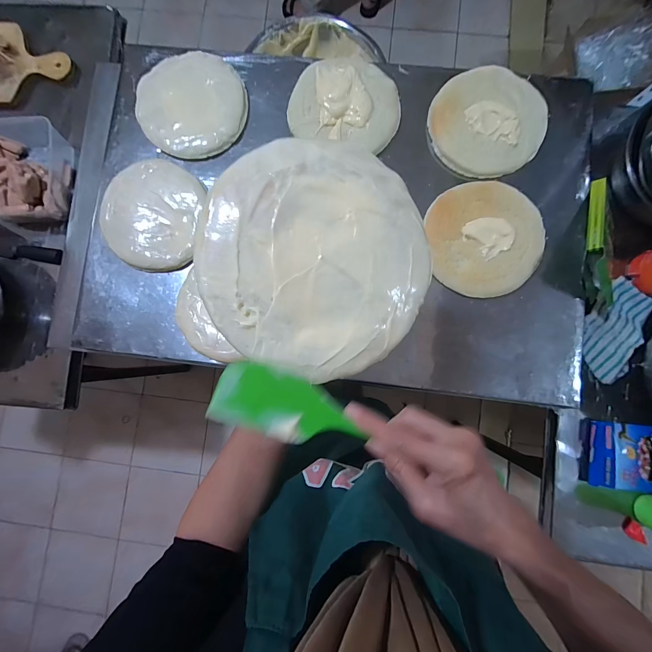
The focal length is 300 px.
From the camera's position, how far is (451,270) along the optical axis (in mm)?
533

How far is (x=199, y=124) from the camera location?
1.845 feet

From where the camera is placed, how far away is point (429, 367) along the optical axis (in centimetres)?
54.3

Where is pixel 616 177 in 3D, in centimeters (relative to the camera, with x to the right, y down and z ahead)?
(57.1, -29.2, 59.9)

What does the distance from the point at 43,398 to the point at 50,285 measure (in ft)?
0.771

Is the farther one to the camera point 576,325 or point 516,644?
point 576,325

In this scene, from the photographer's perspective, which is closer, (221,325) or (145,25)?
(221,325)

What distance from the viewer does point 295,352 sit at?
25.4 centimetres

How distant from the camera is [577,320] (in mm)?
527

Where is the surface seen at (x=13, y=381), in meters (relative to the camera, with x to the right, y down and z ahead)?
(-0.647, 0.115, 0.632)

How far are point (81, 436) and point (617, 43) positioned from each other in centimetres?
261.7

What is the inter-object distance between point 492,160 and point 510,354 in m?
0.344

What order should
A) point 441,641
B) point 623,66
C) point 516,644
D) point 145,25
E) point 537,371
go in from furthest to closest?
point 145,25 → point 623,66 → point 537,371 → point 516,644 → point 441,641

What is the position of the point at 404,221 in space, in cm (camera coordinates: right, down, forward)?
(7.0, -9.3, 27.1)

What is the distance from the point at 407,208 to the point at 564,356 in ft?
1.445

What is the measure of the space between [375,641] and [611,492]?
709mm

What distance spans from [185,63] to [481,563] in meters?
0.835

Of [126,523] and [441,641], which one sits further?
[126,523]

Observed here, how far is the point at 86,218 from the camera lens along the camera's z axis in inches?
22.54

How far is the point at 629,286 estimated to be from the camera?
1.895ft

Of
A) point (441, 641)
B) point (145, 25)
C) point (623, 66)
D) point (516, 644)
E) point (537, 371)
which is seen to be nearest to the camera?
point (441, 641)

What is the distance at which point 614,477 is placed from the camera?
0.547 metres

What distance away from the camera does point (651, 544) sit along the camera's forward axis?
587 mm
